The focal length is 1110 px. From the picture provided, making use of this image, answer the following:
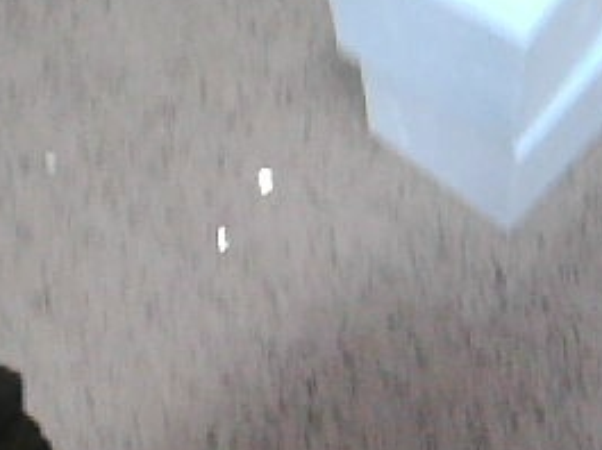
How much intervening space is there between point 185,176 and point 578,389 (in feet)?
0.467

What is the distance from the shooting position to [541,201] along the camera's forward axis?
349mm

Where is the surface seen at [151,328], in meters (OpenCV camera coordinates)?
(-0.046, 0.032, 0.350)

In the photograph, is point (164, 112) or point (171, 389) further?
point (164, 112)

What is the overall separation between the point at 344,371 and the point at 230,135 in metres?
0.089

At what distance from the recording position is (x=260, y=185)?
1.191 feet

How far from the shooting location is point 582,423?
12.72 inches

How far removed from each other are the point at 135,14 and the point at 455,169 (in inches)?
5.19

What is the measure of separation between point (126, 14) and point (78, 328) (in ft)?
0.370

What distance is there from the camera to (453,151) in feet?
1.055

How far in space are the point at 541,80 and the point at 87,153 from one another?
0.548 ft

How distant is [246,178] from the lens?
364 millimetres

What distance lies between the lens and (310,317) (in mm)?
345

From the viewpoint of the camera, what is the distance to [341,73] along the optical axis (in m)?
0.374

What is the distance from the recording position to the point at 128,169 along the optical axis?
37.1 centimetres

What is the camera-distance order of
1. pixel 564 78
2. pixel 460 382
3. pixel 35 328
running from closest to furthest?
1. pixel 564 78
2. pixel 460 382
3. pixel 35 328

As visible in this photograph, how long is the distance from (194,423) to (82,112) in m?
0.114

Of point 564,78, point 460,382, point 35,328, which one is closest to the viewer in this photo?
point 564,78

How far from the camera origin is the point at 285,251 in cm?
35.3

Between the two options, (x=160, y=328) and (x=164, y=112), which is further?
(x=164, y=112)

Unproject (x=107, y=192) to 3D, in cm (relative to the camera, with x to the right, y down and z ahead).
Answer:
(-6.3, -1.1, 36.9)

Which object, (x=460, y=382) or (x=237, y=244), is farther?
(x=237, y=244)

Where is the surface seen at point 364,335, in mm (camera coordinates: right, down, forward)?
(20, 34, 340)
